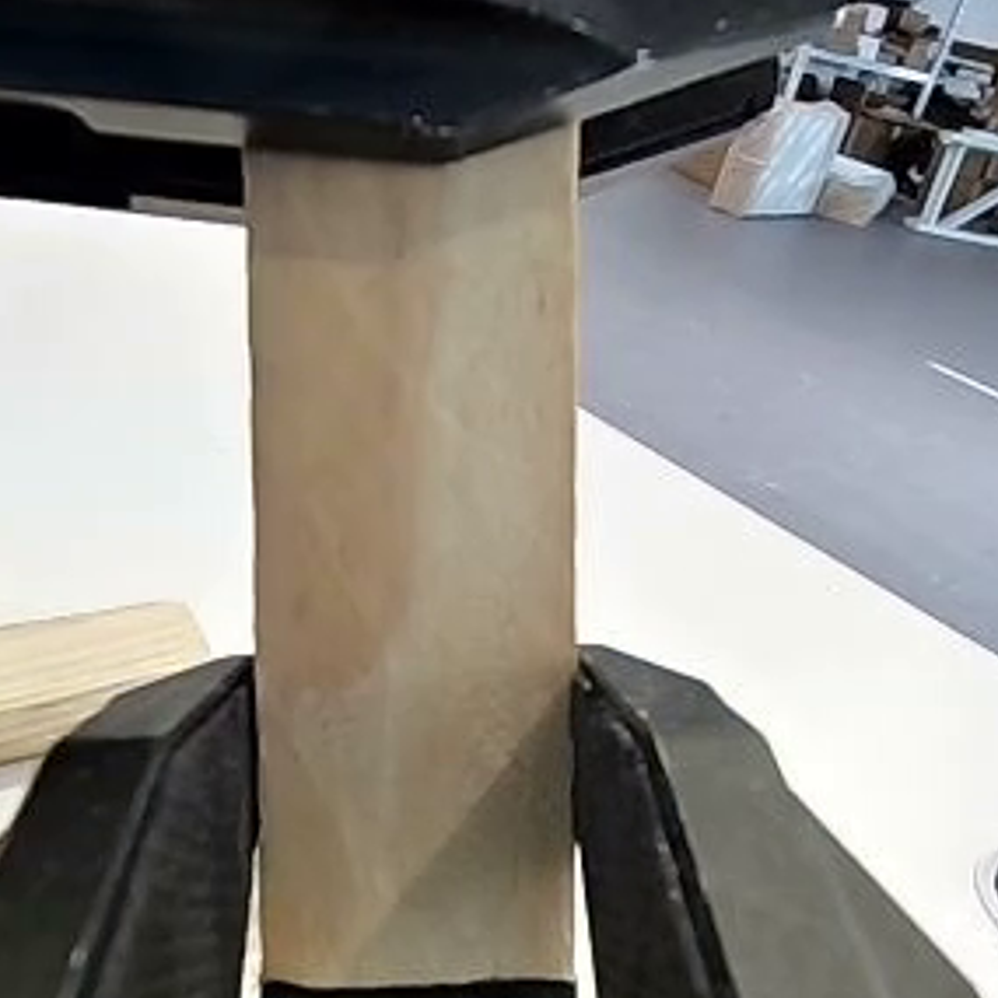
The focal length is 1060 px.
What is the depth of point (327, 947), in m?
0.095
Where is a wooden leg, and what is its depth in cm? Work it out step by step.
Pixel: (407, 285)
Edges: (257, 644), (572, 644)
Size in pixels = 572 - 257 = 315 px
True size: about 2.8 cm
Depth = focal length * true size / size in pixels = 1060 * 2.8 / 315 = 9.4 cm
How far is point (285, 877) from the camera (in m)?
0.096
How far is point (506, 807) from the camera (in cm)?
9.5
